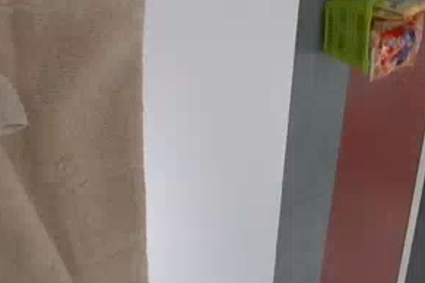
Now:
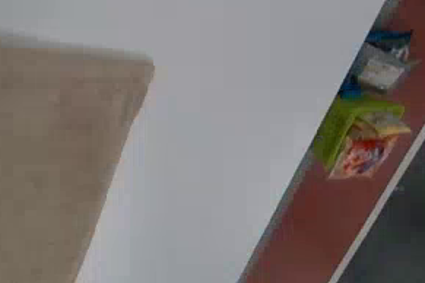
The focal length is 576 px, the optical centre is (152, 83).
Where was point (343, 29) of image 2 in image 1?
out of view
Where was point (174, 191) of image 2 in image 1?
[165, 5]
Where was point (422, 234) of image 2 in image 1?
out of view
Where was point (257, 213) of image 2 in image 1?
[280, 30]
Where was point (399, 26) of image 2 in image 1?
out of view
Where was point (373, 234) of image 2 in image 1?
out of view
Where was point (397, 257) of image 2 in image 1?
out of view
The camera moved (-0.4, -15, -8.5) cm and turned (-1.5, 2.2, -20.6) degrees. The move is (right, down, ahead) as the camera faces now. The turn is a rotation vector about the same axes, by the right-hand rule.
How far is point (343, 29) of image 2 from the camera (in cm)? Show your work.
Same point in image 1: out of view, so can't triangulate
Estimated depth ≈ 50.5 cm
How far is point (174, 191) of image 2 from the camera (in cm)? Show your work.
Same point in image 1: (165, 5)
Lens distortion: small
Without the rotation = (165, 5) rotated by (1.5, -2.2, 20.6) degrees = (173, -4)
Shift in y = -4 − 191 = -195 px
Pixels from centre = -4 − 83 = -87 px
Depth = (focal length × move down − pixels from centre × move ahead) / shift = (576 × (-15) − (-87) × (-8.5)) / (-195) = (-8640 − 739.5) / (-195) = -9379.5 / (-195) = 48.1 cm
